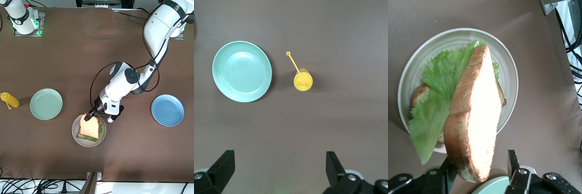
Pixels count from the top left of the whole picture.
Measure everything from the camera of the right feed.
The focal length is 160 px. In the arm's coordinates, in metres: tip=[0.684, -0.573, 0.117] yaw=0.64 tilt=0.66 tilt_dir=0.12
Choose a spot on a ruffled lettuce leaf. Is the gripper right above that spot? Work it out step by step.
Ruffled lettuce leaf: at (439, 101)
Spot straight below the gripper: (483, 157)
Gap right in the picture ~ -0.016 m
Gap up in the picture ~ 0.042 m
Picture right, in the arm's axes = (cos(yaw), sin(yaw)) = (cos(0.64), sin(0.64)) = (0.802, 0.597)
Picture up, in the arm's axes = (-sin(yaw), cos(yaw)) = (-0.597, 0.802)
Move = gap right * picture right + gap up * picture up = -0.016 * (0.802, 0.597) + 0.042 * (-0.597, 0.802) = (-0.038, 0.024) m
Goal = tip + move = (0.684, -0.573) + (-0.038, 0.024) = (0.646, -0.549) m
Length of the move = sqrt((-0.038)**2 + 0.024**2) = 0.045 m
Lined up (within 0.02 m)? 0.045 >= 0.02, so no
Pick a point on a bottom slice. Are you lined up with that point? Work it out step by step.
Bottom slice: at (421, 95)
Spot straight below the gripper: (483, 157)
Gap right in the picture ~ -0.034 m
Gap up in the picture ~ 0.049 m
Picture right, in the arm's axes = (cos(yaw), sin(yaw)) = (cos(0.64), sin(0.64)) = (0.802, 0.597)
Picture up, in the arm's axes = (-sin(yaw), cos(yaw)) = (-0.597, 0.802)
Move = gap right * picture right + gap up * picture up = -0.034 * (0.802, 0.597) + 0.049 * (-0.597, 0.802) = (-0.057, 0.019) m
Goal = tip + move = (0.684, -0.573) + (-0.057, 0.019) = (0.627, -0.554) m
Length of the move = sqrt((-0.057)**2 + 0.019**2) = 0.060 m
Lined up (within 0.02 m)? 0.060 >= 0.02, so no
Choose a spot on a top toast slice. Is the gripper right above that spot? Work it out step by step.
Top toast slice: at (477, 121)
Spot straight below the gripper: (483, 157)
Gap right in the picture ~ -0.014 m
Gap up in the picture ~ 0.059 m
Picture right, in the arm's axes = (cos(yaw), sin(yaw)) = (cos(0.64), sin(0.64)) = (0.802, 0.597)
Picture up, in the arm's axes = (-sin(yaw), cos(yaw)) = (-0.597, 0.802)
Move = gap right * picture right + gap up * picture up = -0.014 * (0.802, 0.597) + 0.059 * (-0.597, 0.802) = (-0.046, 0.039) m
Goal = tip + move = (0.684, -0.573) + (-0.046, 0.039) = (0.638, -0.534) m
Length of the move = sqrt((-0.046)**2 + 0.039**2) = 0.060 m
Lined up (within 0.02 m)? 0.060 >= 0.02, so no
